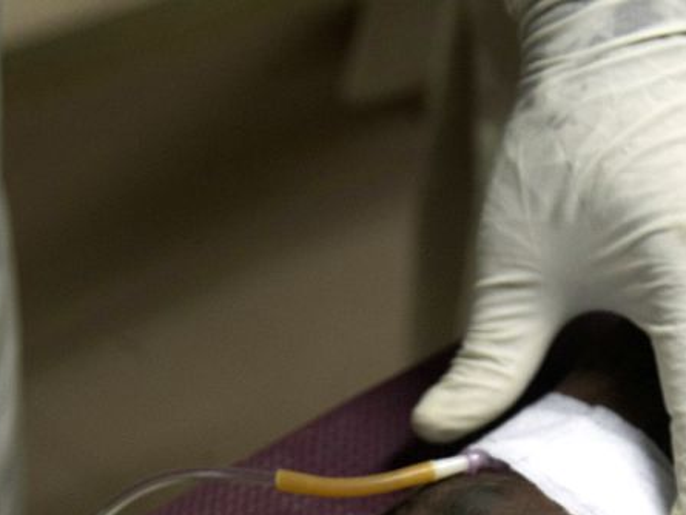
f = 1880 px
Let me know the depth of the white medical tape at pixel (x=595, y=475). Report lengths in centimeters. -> roughly 58.0 cm
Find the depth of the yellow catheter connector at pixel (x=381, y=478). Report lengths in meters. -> roughly 0.578 m
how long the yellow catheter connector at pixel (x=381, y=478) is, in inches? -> roughly 2.7 in
